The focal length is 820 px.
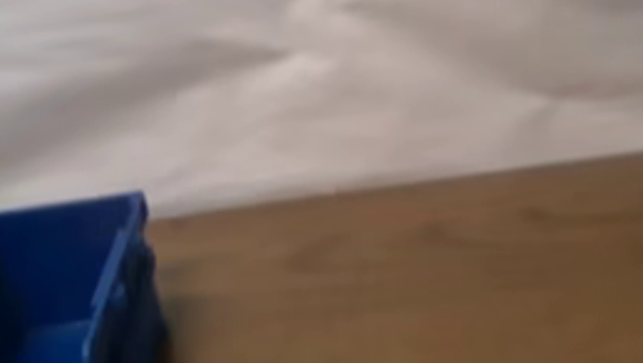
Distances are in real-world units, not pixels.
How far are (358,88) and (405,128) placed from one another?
4.8 centimetres

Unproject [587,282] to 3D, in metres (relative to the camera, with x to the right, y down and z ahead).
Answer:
(0.164, 0.062, 0.484)

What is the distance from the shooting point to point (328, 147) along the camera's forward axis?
0.61 metres

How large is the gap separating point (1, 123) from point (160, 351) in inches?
8.74

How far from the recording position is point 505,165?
2.069 ft

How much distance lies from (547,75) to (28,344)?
398 mm

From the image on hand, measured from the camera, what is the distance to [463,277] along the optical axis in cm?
50.9

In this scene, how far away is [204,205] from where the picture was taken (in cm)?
63.2

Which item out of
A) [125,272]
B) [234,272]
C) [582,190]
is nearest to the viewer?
[125,272]

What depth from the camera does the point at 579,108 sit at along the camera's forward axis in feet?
2.02

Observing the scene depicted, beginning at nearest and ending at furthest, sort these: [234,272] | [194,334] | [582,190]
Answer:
[194,334], [234,272], [582,190]

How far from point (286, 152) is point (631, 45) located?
270 millimetres

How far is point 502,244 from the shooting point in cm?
53.6

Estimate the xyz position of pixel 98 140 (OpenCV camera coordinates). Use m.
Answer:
(-0.157, -0.028, 0.602)

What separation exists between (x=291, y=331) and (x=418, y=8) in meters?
0.24

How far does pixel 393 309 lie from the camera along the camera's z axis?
48.7cm

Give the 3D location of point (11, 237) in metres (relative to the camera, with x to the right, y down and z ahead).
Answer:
(-0.176, 0.033, 0.488)

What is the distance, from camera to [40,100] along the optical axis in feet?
1.92

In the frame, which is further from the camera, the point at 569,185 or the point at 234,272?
the point at 569,185

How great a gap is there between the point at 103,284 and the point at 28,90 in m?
0.23

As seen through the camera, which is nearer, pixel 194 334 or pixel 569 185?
pixel 194 334

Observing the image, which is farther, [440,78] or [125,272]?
[440,78]

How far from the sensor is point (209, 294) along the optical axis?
1.746ft
